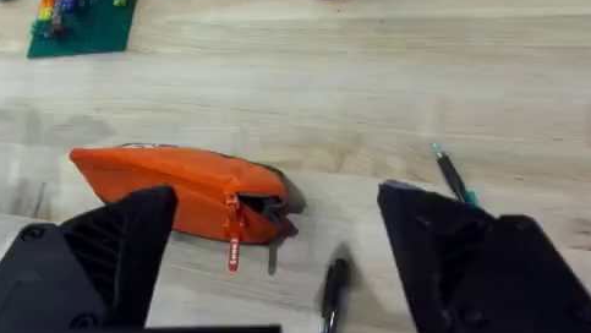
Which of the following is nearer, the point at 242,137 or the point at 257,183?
the point at 257,183

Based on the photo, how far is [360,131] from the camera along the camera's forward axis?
461 mm

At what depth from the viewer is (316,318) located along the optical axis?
0.417 meters

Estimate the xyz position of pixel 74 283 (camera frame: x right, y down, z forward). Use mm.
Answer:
(-60, 32, 118)

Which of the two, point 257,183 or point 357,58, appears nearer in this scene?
point 257,183

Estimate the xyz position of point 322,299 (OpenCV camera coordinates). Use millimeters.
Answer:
(25, 124, 420)

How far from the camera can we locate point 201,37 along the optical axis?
54.9 centimetres

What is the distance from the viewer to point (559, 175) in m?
0.403

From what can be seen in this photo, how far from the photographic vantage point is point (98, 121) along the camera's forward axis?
1.805 ft

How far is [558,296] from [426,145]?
334 mm

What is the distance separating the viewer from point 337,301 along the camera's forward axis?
1.341 ft

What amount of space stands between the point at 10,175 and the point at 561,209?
61.7cm

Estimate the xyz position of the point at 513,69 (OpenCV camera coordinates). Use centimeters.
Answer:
(21.0, -9.4, 44.2)

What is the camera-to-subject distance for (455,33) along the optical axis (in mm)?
468

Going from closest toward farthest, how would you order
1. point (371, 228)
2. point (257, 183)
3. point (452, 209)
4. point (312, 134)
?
point (452, 209), point (257, 183), point (371, 228), point (312, 134)

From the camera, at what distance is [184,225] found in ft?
1.438

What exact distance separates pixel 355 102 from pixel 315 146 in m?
0.063

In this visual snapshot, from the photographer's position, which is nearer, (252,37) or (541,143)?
(541,143)

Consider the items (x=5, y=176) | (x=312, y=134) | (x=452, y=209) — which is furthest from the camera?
(x=5, y=176)

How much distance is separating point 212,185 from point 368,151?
0.164 m

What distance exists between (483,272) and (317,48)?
413 mm

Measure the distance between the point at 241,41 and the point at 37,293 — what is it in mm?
457

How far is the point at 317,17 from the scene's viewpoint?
0.515m
